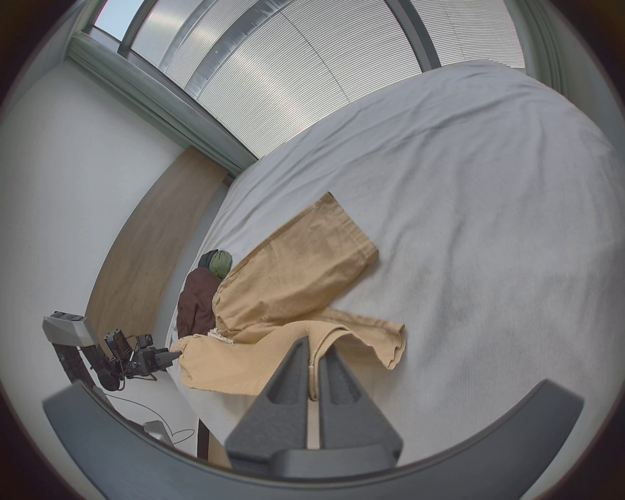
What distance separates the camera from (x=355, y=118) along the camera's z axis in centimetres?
58.8

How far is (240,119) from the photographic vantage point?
3.205ft

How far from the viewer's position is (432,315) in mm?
177

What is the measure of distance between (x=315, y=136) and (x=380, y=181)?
56.3cm

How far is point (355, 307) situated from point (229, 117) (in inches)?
56.72

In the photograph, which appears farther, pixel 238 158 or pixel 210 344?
pixel 238 158

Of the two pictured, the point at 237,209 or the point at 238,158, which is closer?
the point at 237,209

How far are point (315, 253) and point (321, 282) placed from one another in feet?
0.30

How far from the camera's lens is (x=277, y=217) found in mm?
520

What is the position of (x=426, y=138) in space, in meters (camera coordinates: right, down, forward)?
(0.275, -0.269, 0.311)

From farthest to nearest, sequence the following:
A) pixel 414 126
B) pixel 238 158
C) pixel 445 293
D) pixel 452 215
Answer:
1. pixel 238 158
2. pixel 414 126
3. pixel 452 215
4. pixel 445 293

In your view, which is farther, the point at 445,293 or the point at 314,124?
the point at 314,124

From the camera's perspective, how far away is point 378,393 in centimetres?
16.8

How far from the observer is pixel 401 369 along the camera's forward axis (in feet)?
0.55

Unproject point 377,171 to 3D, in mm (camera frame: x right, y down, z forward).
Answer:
(153, -183, 357)

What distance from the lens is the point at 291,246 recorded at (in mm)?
405

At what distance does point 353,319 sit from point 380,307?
44mm

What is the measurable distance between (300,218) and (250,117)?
3.607ft

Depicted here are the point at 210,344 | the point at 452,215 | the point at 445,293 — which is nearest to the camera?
the point at 445,293

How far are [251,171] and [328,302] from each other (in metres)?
1.12

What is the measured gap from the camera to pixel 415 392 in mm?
144

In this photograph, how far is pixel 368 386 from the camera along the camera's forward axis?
0.18m

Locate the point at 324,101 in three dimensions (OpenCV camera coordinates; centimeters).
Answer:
(7.6, -94.3, 85.3)
